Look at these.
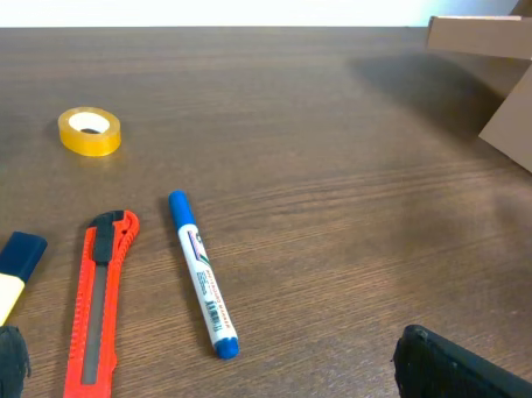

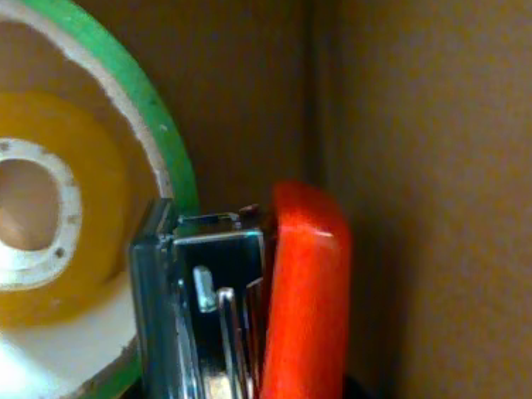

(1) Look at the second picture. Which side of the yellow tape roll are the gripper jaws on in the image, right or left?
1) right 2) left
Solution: 1
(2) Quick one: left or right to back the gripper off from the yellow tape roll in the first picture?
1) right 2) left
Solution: 1
